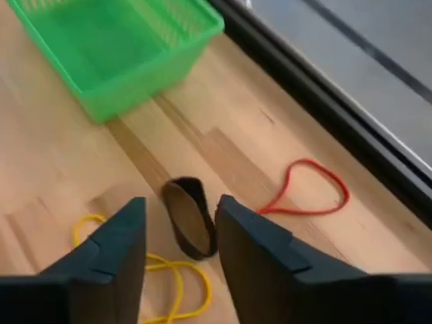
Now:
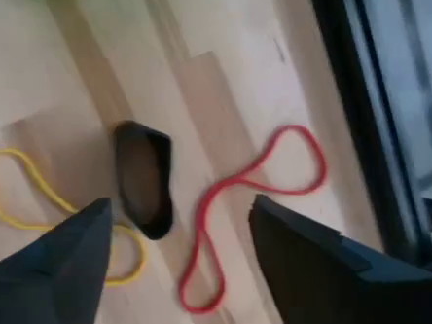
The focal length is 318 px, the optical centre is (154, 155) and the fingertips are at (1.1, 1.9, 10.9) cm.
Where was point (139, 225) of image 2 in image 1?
[197, 258]
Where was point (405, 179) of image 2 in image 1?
[424, 177]
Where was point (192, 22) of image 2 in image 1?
[196, 114]
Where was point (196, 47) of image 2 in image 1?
[204, 127]
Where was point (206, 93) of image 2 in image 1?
[221, 153]
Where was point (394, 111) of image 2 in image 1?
[376, 128]
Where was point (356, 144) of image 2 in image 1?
[362, 162]
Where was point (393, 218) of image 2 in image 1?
out of view
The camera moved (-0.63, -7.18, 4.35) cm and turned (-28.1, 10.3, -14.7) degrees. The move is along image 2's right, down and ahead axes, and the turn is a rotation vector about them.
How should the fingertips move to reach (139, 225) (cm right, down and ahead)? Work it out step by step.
Match in image 1: (197, 258)
Lens distortion: small
Corrected for the turn = (197, 258) rotated by (28.1, -10.3, 14.7) degrees = (132, 99)
Parallax in y = 99 - 225 = -126 px
Pixels from centre = 99 - 155 = -56 px
Depth = (focal length · move down - pixels from centre · move ahead) / parallax = (318 · (-7.18) - (-56) · 4.35) / (-126) = (-2283.24 - (-243.6)) / (-126) = -2039.64 / (-126) = 16.2 cm
Right of the camera = (x - centre x) · depth / focal length = (139 - 154) · 16.2 / 318 = -0.8 cm
Down from the camera = (y - centre y) · depth / focal length = (225 - 155) · 16.2 / 318 = 3.6 cm
Offset = (right, down, depth) - fingertips = (-0.8, 3.6, 16.2) - (1.1, 1.9, 10.9) = (-1.9, 1.7, 5.3) cm
Between the fingers? no
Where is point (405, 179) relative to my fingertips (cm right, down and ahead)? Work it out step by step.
Match in image 1: (424, 177)
Lens distortion: small
Corrected for the turn = (424, 177) rotated by (28.1, -10.3, 14.7) degrees = (352, 80)
Parallax in y = 80 - 179 = -99 px
Pixels from centre = 80 - 155 = -75 px
Depth = (focal length · move down - pixels from centre · move ahead) / parallax = (318 · (-7.18) - (-75) · 4.35) / (-99) = (-2283.24 - (-326.25)) / (-99) = -1956.99 / (-99) = 19.8 cm
Right of the camera ≈ 15.8 cm
Down from the camera ≈ 1.5 cm
Offset = (right, down, depth) - fingertips = (15.8, 1.5, 19.8) - (1.1, 1.9, 10.9) = (14.7, -0.4, 8.9) cm
Between the fingers? no
